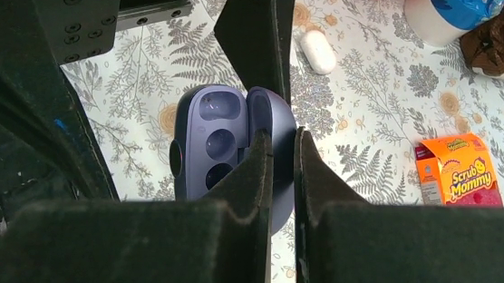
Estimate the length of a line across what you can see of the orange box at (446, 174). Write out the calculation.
Physical size ≈ 11.1 cm
Endpoints: (419, 179), (493, 168)
Size in the image = √((493 − 419)² + (179 − 168)²) = 75 px
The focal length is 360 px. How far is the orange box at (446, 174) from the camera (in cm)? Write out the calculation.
Depth = focal length × physical size ÷ size in the image = 360 × 11.1 ÷ 75 = 53.3 cm
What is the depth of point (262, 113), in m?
0.147
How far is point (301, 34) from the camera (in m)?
0.532
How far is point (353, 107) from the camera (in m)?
0.522
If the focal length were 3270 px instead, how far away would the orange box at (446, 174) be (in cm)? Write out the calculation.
Depth = focal length × physical size ÷ size in the image = 3270 × 11.1 ÷ 75 = 484.0 cm
